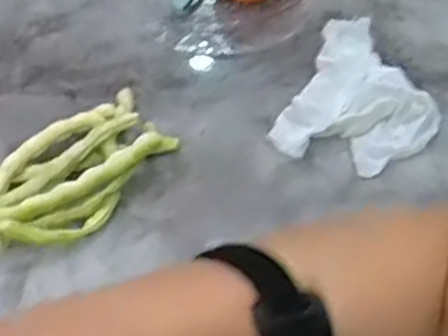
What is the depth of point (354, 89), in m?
0.58
